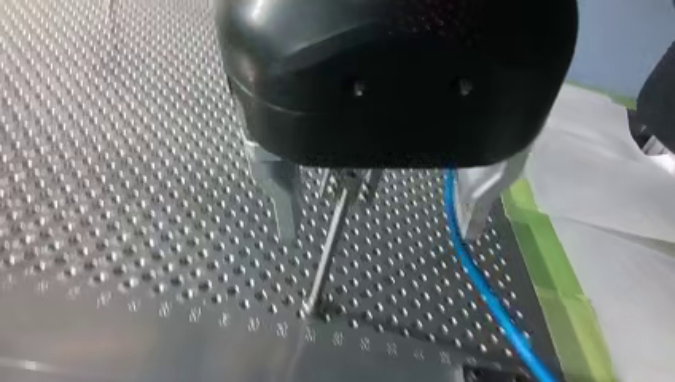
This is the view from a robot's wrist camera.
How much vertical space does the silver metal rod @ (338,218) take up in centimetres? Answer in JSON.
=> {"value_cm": 10.7}
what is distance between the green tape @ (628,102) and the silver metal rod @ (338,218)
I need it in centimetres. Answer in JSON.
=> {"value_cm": 83.0}
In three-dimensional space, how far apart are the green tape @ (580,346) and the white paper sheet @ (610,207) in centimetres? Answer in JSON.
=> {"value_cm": 26.0}
